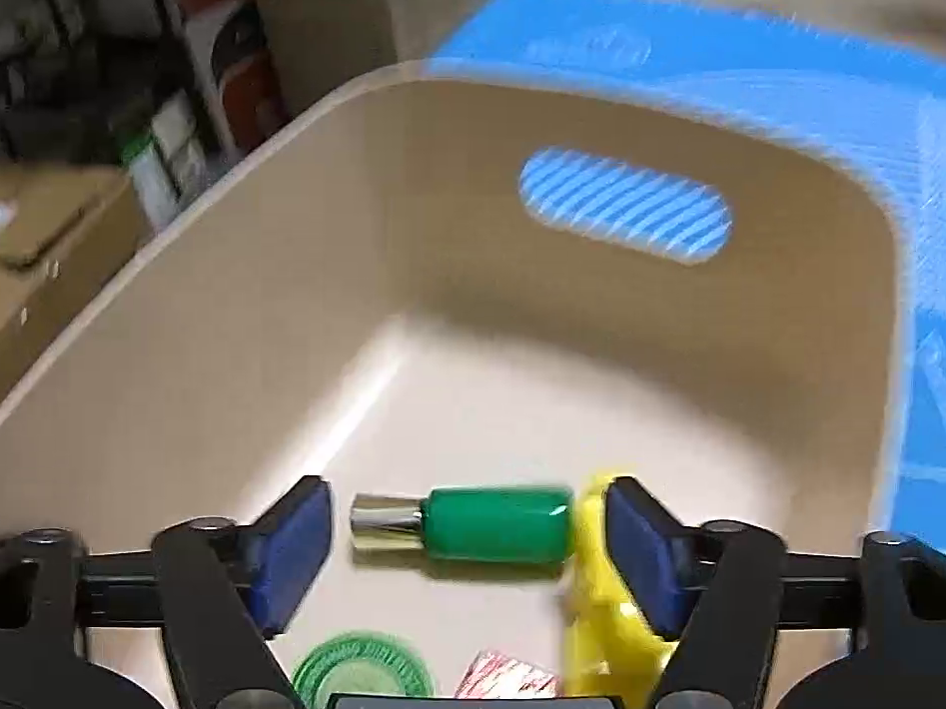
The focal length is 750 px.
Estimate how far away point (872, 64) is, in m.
0.467
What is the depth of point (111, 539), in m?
0.216
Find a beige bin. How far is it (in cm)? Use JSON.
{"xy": [365, 312], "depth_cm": 31.4}
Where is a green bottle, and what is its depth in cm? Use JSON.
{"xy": [471, 524], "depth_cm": 24.5}
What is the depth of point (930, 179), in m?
0.379
